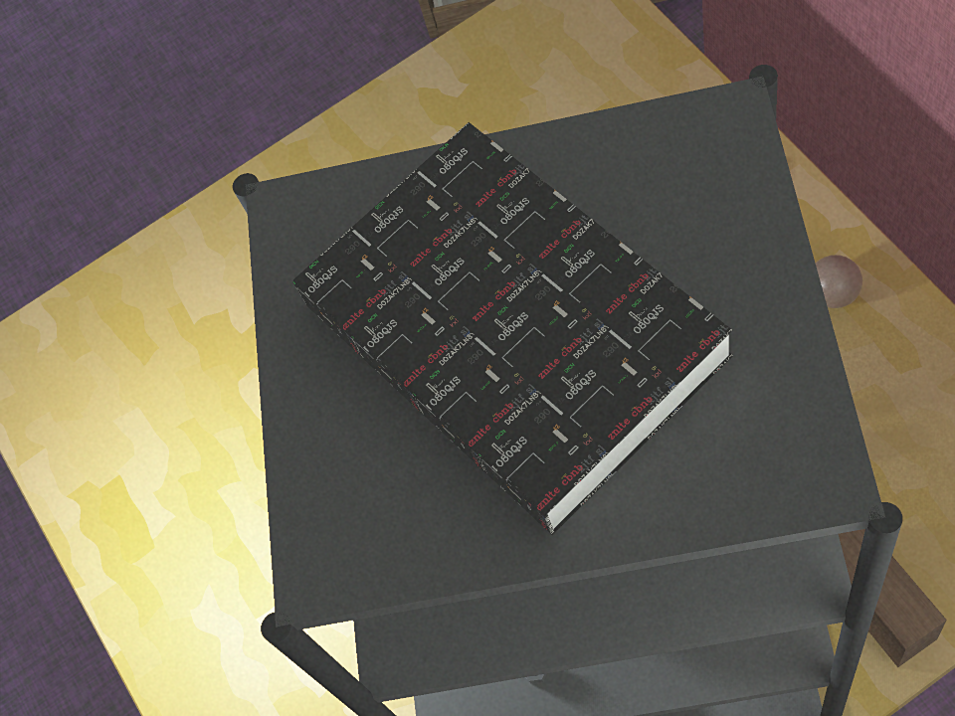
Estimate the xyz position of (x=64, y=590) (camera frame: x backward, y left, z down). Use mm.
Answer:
(-2267, 662, 372)

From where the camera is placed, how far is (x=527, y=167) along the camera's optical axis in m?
0.917

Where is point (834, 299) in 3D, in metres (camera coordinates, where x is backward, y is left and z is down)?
(-1.482, -0.373, -0.061)

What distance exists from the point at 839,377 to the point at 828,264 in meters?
0.689

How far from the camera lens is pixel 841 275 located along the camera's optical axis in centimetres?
147.3

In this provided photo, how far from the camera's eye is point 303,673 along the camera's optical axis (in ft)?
4.741

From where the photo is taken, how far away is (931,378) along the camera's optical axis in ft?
4.813

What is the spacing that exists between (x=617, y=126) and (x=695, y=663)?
1.579 feet

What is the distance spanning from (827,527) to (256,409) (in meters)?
0.915

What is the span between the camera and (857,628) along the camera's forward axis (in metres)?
0.962

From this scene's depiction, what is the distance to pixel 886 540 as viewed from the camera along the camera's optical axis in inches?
31.03

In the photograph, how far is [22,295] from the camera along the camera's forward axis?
99.43 inches

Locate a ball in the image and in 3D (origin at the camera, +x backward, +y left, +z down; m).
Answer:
(839, 280), at (-1.473, -0.376, -0.080)

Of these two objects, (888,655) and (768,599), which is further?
(888,655)

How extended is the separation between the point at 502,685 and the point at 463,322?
0.459 m

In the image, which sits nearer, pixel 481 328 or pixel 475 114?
pixel 481 328

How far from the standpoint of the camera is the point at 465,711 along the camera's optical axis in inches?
46.56

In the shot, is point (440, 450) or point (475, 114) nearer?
point (440, 450)
